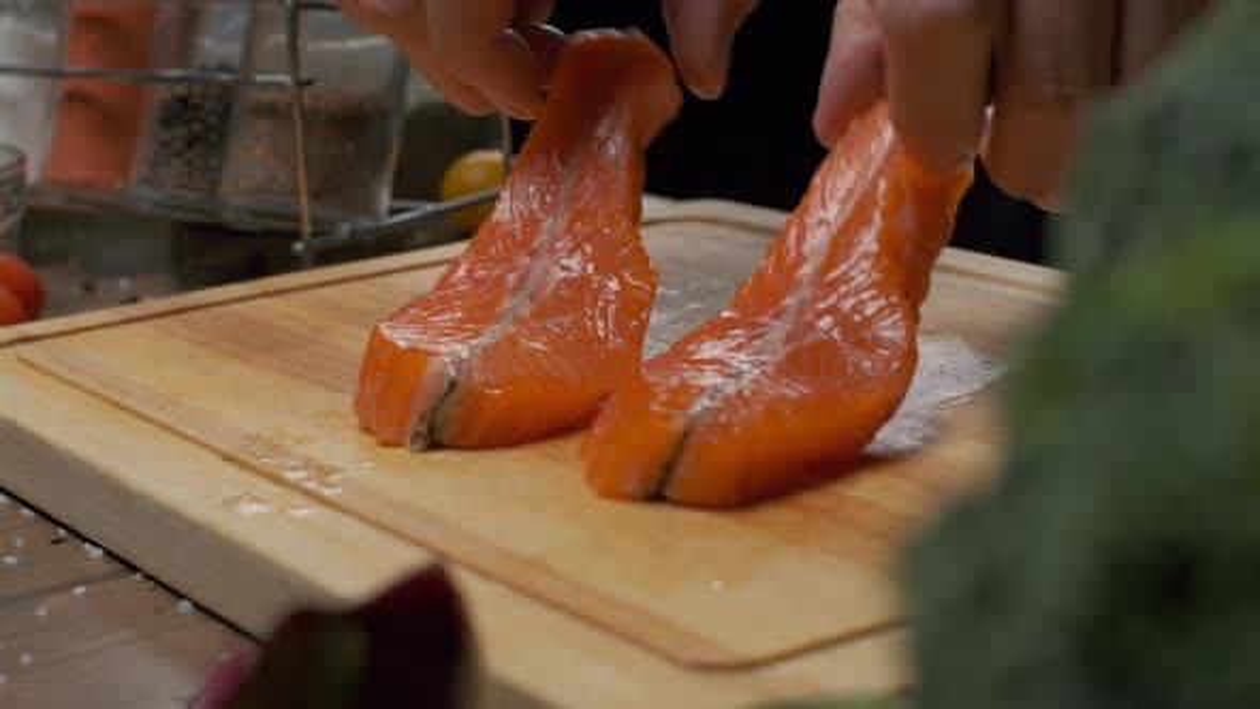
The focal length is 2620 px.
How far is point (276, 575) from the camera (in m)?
0.575
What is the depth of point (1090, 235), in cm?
38.0
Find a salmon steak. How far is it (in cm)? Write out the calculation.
Position in the image: (539, 274)
Endpoints: (441, 445), (658, 52)
Span in pixels = √((658 − 441)² + (445 − 52)²) = 449 px
True span ≈ 12.0 cm
Depth = focal length × true span / span in pixels = 2620 × 12.0 / 449 = 70.0 cm
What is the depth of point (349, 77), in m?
0.972
